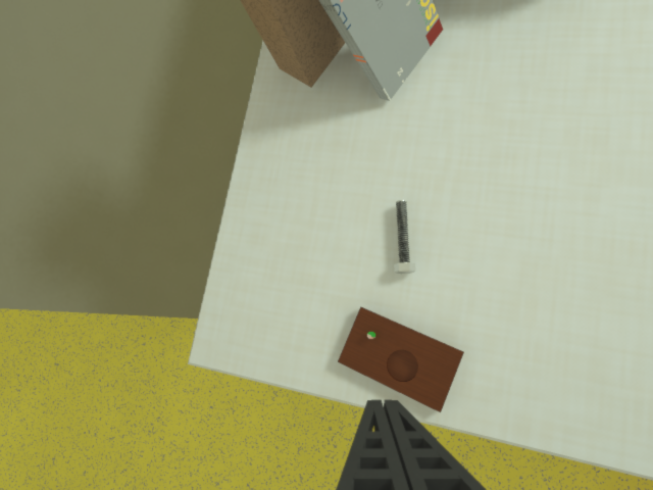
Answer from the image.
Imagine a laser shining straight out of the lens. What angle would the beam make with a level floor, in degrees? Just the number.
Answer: 72
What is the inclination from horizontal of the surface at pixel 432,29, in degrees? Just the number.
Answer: 67
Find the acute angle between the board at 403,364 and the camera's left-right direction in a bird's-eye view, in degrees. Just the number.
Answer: 24
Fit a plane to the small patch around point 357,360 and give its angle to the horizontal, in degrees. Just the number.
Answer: 0
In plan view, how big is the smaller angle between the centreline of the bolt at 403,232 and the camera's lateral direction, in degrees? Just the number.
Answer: 89
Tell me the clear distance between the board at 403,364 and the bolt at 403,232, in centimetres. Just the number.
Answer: 3
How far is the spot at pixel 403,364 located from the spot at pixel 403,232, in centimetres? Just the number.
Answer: 9
